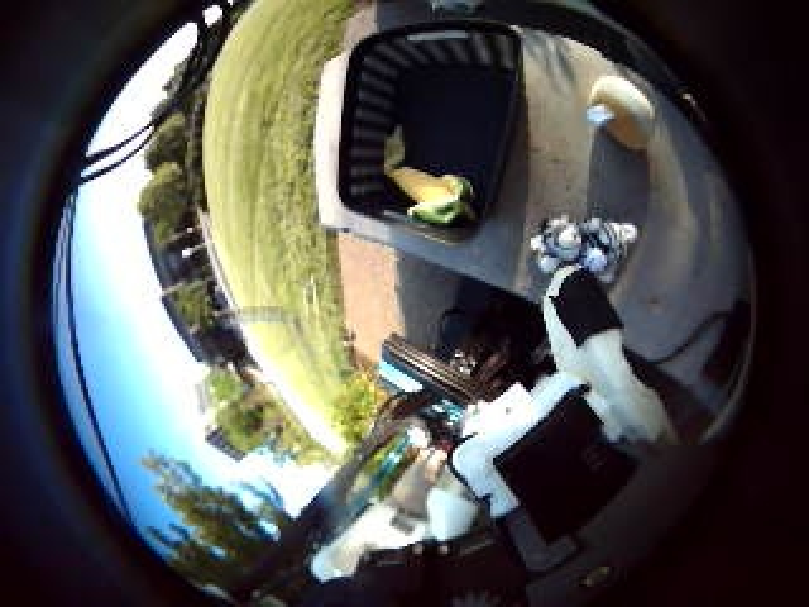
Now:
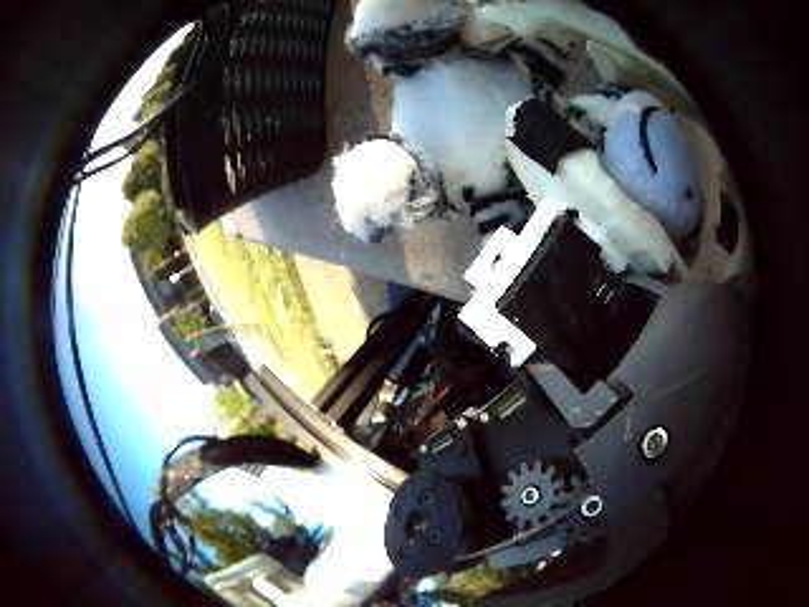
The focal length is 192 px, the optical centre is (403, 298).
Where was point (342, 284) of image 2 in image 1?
[385, 283]
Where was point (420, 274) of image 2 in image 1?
[520, 285]
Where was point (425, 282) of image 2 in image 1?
[521, 289]
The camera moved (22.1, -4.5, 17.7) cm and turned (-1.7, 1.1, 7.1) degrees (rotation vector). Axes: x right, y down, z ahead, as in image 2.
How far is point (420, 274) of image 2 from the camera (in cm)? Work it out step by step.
Match in image 1: (520, 285)
Lens distortion: too large to triangulate
Depth by eye ~ 20.2 cm
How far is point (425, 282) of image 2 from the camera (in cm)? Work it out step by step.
Match in image 1: (521, 289)
Lens distortion: too large to triangulate
Depth by eye ~ 20.5 cm
